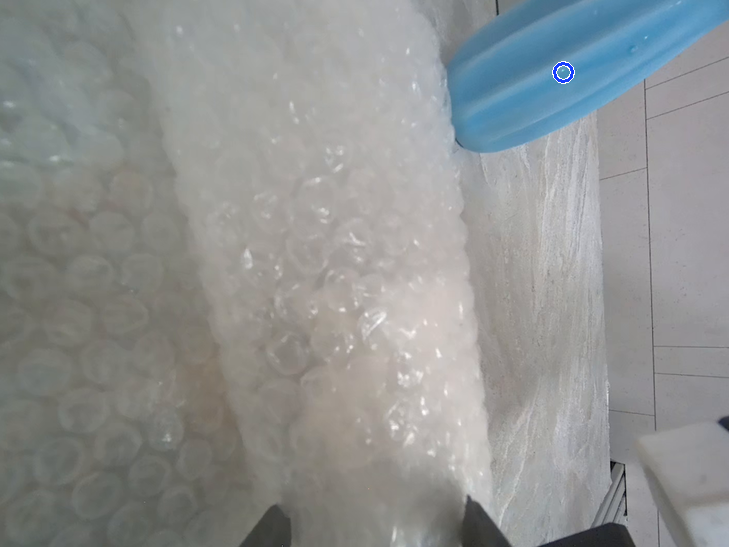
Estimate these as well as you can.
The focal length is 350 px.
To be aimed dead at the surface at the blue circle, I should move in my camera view up.
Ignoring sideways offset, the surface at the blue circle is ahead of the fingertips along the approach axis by 0.12 meters.
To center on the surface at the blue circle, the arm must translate right.
